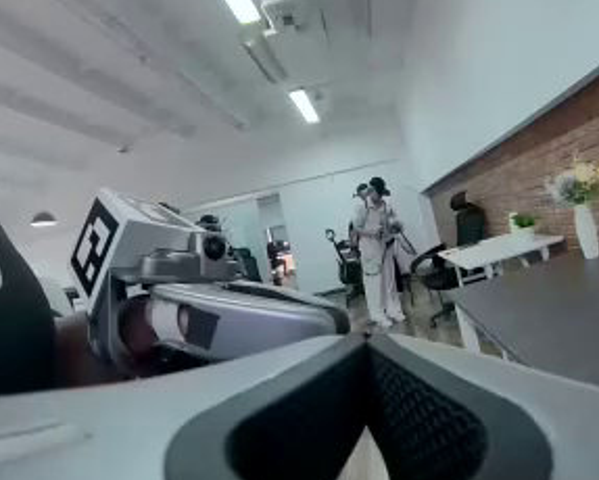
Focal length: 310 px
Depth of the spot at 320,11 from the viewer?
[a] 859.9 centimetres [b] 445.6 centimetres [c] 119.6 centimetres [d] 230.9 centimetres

d

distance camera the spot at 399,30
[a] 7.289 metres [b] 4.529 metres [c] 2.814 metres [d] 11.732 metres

c

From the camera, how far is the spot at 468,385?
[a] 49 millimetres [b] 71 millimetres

b

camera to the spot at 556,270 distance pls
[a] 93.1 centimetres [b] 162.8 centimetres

a

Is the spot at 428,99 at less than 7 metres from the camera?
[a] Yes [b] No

a

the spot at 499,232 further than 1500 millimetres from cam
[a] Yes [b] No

a

